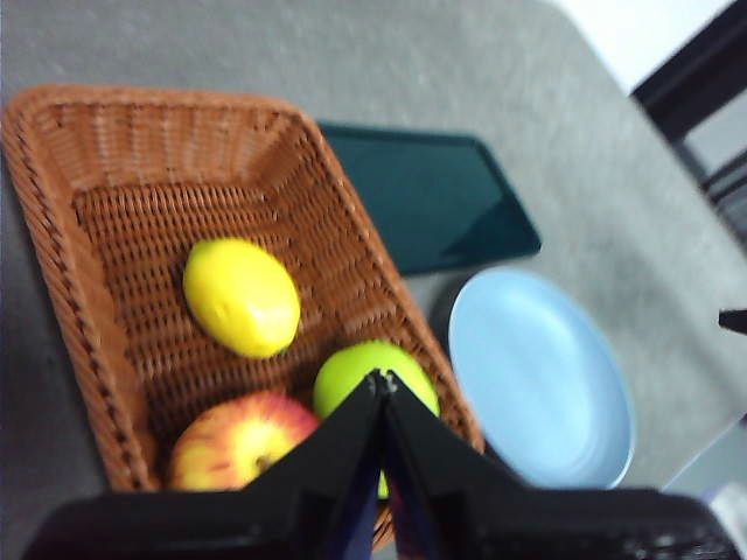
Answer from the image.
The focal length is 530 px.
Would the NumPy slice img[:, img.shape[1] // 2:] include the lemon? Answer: no
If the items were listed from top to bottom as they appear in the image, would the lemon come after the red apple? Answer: no
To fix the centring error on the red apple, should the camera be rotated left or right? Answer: left
